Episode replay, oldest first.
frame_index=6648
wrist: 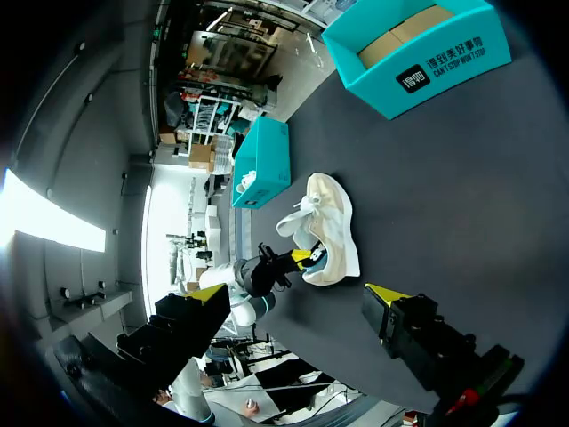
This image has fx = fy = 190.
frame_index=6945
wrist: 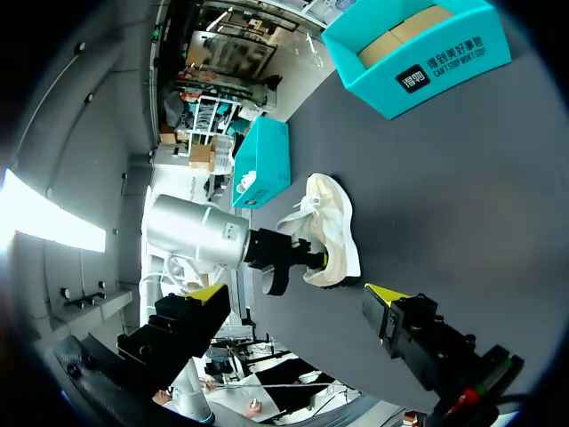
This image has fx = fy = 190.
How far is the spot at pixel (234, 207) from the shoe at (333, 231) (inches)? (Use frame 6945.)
Roughly 51.1 in.

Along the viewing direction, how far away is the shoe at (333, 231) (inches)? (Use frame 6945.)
15.5 in from the camera.

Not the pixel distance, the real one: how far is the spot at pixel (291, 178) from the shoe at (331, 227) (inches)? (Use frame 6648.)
Looks like 13.9 in.

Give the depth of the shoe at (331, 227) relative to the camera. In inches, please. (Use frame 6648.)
Looks like 15.5 in.

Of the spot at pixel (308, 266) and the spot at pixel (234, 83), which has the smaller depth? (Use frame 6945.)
The spot at pixel (308, 266) sits closer.

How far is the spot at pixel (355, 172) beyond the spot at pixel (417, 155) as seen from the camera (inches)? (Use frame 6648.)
5.5 in farther.

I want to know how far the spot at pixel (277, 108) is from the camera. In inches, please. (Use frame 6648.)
Estimated at 112.1 in.

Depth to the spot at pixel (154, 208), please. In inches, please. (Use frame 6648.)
Estimated at 150.5 in.

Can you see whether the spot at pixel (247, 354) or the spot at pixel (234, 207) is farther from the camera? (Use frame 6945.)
My answer is the spot at pixel (247, 354).

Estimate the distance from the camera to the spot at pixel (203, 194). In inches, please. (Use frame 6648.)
Looks like 169.2 in.

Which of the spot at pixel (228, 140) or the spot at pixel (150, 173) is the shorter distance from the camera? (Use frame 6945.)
The spot at pixel (228, 140) is closer to the camera.

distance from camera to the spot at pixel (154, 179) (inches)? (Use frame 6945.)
Its depth is about 154.0 in.

